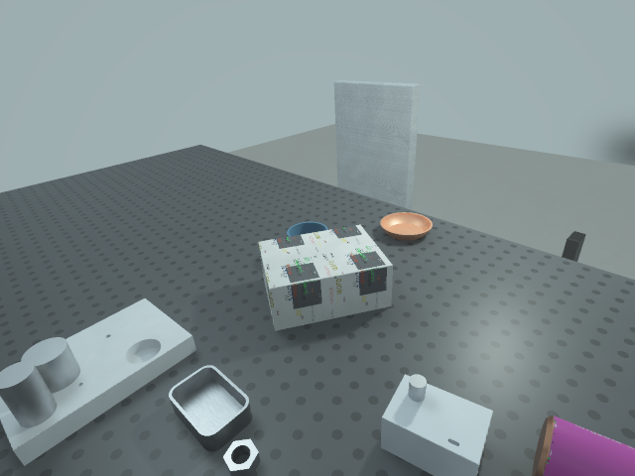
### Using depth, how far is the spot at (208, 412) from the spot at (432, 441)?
about 10.3 inches

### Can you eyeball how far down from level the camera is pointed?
about 28°

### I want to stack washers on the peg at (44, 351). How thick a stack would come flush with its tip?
about 1.9 inches

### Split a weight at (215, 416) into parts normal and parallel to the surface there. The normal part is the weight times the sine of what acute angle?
about 90°

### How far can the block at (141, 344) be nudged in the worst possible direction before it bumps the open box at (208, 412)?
about 2.4 inches

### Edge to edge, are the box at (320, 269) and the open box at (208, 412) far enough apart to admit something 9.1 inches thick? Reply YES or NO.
NO

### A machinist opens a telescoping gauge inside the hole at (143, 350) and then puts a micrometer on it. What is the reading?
about 1.8 inches

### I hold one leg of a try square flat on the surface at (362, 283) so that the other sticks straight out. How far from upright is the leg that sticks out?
about 90°

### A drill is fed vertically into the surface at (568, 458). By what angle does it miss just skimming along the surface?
about 53°

